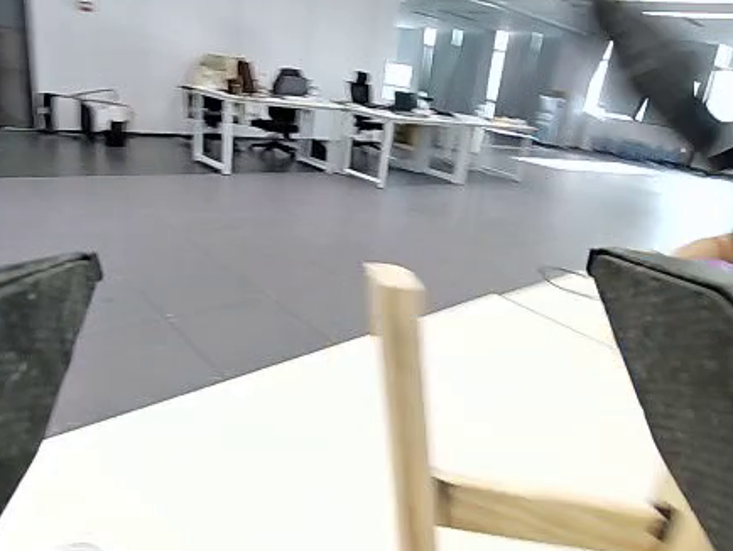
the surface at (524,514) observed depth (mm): 182
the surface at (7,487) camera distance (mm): 75
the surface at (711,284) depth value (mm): 64
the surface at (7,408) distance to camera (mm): 74
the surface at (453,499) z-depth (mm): 184
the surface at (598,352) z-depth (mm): 792
